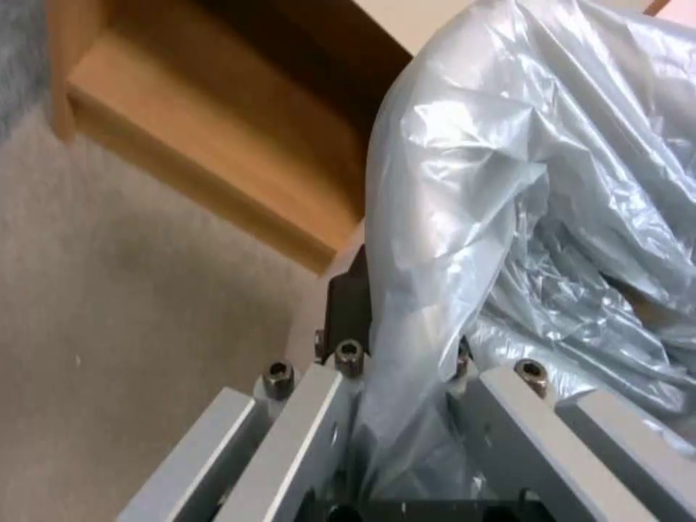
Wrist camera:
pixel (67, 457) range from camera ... 11.8 inches
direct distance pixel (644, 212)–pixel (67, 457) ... 16.9 inches
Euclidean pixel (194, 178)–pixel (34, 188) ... 6.0 inches
